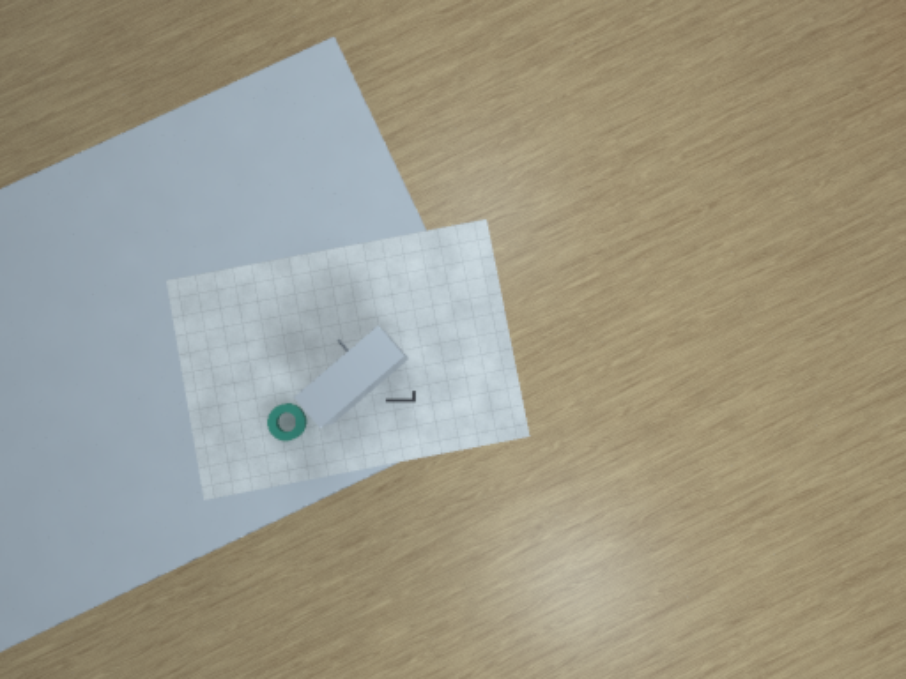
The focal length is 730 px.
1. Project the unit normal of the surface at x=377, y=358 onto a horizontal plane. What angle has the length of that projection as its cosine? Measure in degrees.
Roughly 90 deg
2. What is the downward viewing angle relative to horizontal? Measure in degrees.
Roughly 87 deg
